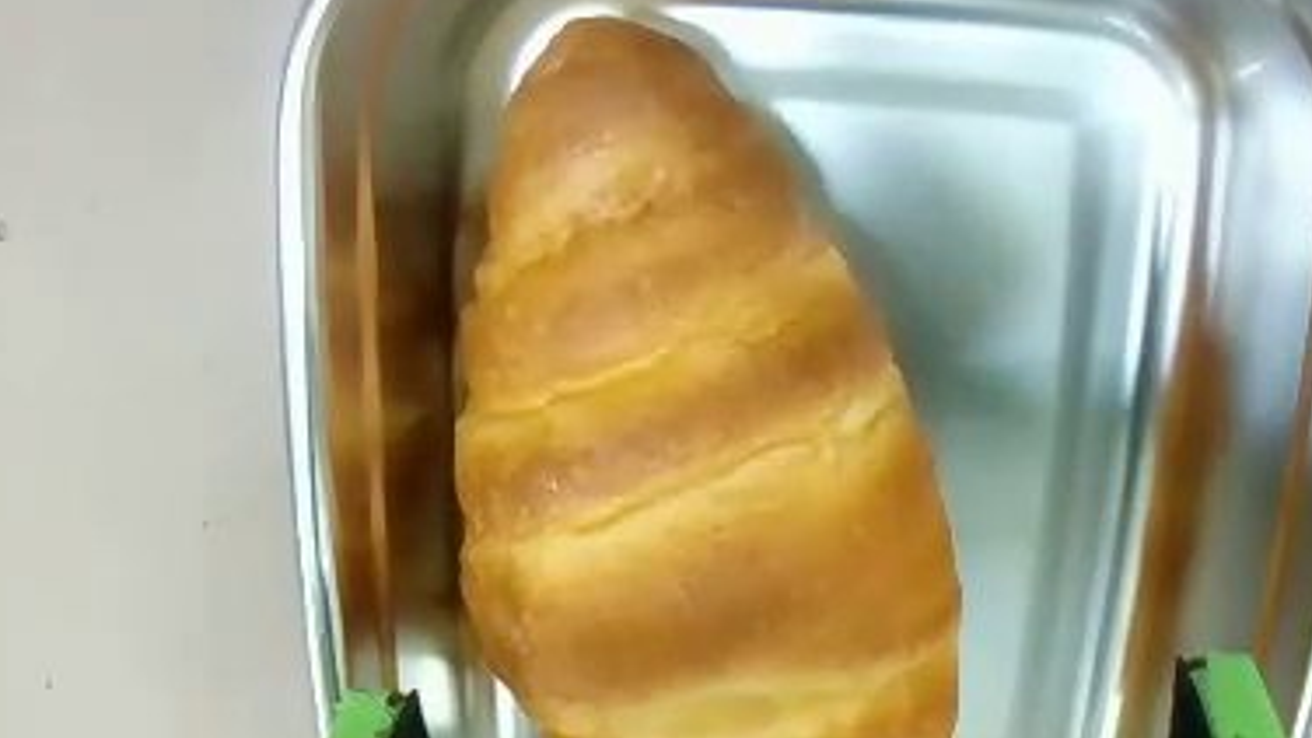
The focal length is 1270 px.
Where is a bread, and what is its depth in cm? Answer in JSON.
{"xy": [697, 480], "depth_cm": 15.3}
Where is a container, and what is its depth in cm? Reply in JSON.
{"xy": [1289, 99], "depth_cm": 14.8}
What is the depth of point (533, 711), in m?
0.16
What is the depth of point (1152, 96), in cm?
17.4
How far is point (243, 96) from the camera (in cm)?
17.5
